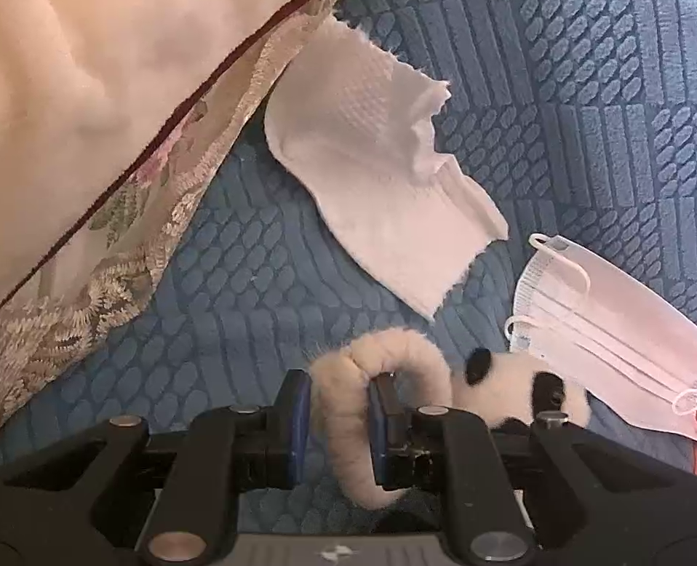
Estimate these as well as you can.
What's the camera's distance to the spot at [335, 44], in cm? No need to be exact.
around 25 cm
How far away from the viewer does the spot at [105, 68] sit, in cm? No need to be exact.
around 11 cm
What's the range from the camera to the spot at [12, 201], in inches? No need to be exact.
around 4 in
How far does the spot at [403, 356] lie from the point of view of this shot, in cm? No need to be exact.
around 16 cm
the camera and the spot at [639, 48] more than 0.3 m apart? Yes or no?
no
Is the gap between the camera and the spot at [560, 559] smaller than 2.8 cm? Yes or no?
no
